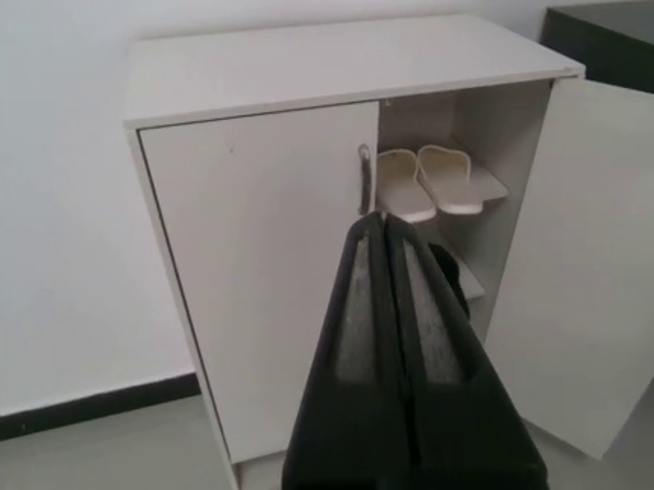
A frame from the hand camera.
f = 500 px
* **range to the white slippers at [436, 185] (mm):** 791
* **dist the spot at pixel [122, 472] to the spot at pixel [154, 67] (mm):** 871
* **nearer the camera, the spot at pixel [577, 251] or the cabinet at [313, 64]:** cabinet at [313, 64]
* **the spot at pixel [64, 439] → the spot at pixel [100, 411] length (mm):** 92
